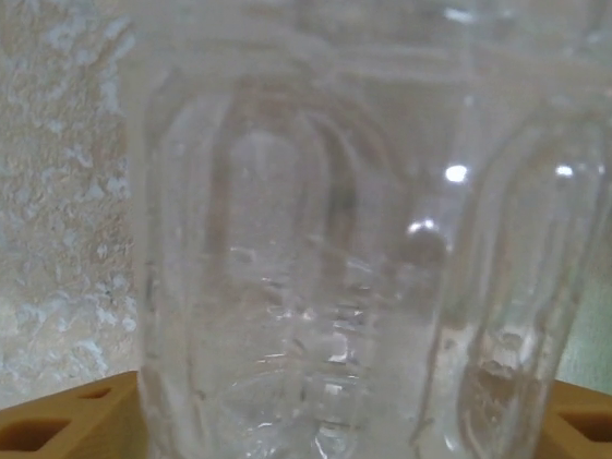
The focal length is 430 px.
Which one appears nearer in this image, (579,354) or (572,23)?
(572,23)

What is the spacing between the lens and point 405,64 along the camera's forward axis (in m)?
0.09

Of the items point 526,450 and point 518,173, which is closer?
point 526,450

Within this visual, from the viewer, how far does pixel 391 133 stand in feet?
0.29

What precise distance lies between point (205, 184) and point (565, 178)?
78 millimetres

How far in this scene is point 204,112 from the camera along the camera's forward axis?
0.299 feet

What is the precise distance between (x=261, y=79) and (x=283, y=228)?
32mm

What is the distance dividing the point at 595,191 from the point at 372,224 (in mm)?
49

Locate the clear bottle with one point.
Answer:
(332, 245)

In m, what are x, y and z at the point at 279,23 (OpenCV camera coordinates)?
(-0.005, -0.041, 0.085)

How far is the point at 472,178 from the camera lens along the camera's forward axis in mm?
89

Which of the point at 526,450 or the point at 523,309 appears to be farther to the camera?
the point at 523,309

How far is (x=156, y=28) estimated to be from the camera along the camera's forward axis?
0.09 m

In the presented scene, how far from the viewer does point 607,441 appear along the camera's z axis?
0.07 m

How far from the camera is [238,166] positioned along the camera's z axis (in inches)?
3.61

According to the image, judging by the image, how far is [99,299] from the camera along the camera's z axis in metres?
0.11

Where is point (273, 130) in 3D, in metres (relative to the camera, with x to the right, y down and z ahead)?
(-0.007, -0.021, 0.090)
